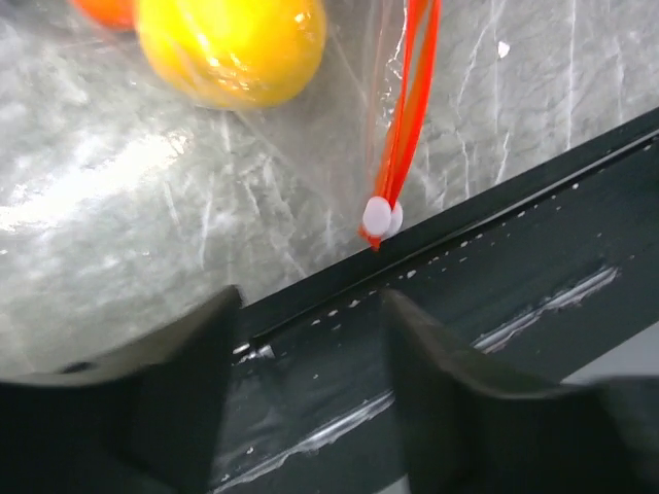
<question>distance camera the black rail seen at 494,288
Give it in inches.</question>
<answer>Its depth is about 9.9 in.</answer>
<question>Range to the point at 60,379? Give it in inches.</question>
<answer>Its depth is about 2.5 in.</answer>
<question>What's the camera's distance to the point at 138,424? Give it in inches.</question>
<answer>Close to 2.7 in.</answer>
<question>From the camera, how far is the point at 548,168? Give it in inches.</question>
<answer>9.9 in from the camera.</answer>
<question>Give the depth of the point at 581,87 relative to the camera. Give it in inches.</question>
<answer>Roughly 9.8 in.</answer>
